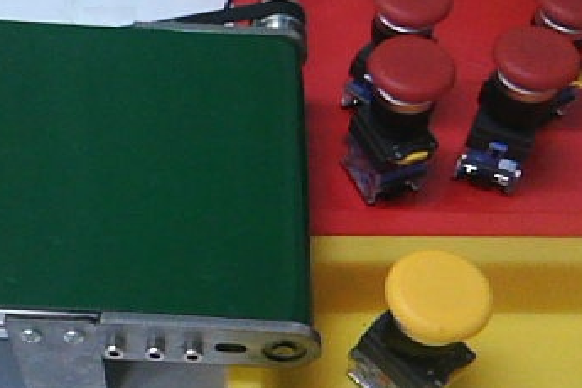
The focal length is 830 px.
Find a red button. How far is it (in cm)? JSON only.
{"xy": [410, 70], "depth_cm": 35.6}
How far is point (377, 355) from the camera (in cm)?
32.9
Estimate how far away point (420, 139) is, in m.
0.381
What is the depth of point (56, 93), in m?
0.351
